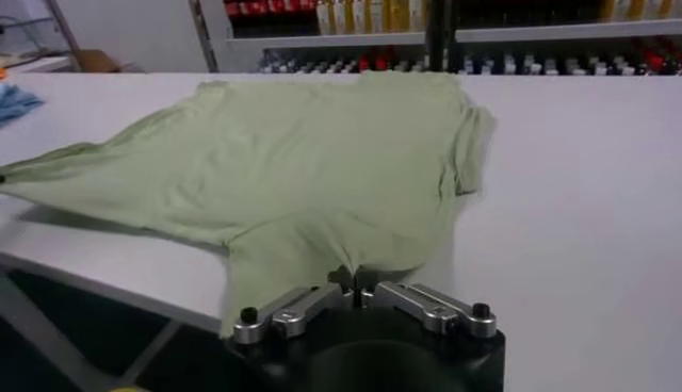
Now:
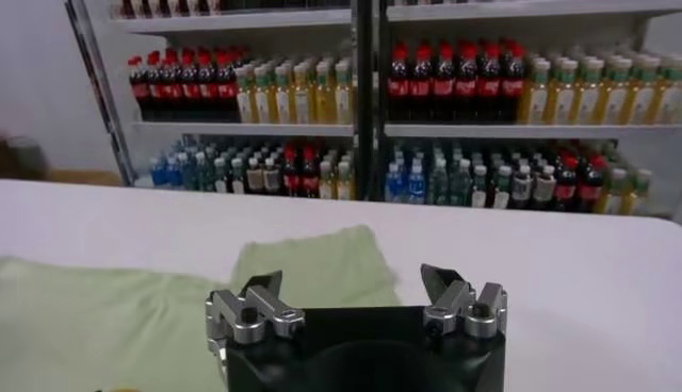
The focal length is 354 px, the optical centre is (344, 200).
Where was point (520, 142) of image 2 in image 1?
[600, 43]
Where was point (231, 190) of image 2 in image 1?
hidden
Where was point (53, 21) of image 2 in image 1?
out of view
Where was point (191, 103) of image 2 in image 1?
[276, 18]
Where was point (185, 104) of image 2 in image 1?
[271, 19]
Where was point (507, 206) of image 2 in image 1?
hidden
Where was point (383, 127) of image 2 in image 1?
[454, 33]
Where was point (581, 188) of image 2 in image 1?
hidden
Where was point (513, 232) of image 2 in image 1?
[560, 91]
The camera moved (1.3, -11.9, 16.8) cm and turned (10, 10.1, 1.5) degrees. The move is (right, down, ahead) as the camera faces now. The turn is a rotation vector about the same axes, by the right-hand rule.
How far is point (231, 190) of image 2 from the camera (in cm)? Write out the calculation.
Match in image 1: hidden, so can't triangulate
Estimated depth ≈ 142.1 cm
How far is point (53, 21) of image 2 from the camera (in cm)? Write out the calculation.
Match in image 1: out of view, so can't triangulate
Estimated depth ≈ 185.1 cm
